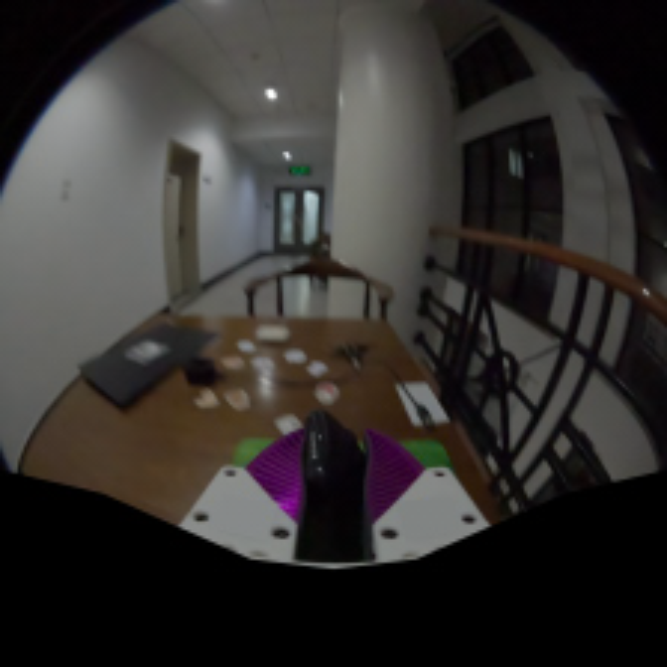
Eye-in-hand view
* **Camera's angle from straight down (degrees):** 66
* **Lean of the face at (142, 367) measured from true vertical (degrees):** 88
